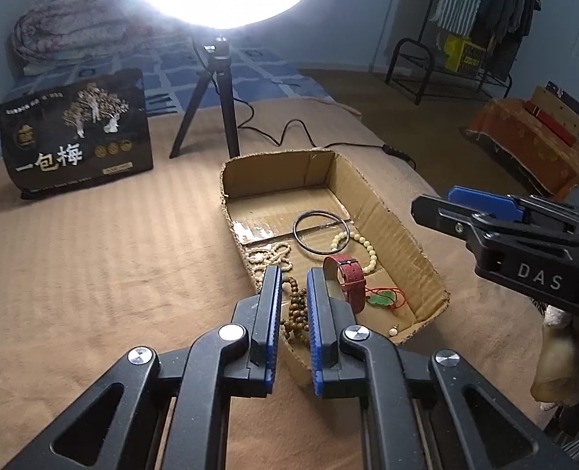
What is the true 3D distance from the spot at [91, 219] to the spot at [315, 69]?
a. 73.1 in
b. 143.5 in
a
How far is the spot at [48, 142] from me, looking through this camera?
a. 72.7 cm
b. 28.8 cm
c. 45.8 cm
b
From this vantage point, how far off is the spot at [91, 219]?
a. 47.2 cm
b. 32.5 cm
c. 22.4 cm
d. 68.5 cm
b
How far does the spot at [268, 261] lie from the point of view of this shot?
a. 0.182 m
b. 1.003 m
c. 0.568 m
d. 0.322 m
d
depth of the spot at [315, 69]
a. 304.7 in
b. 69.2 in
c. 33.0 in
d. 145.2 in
b
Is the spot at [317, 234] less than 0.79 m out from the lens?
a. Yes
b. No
a
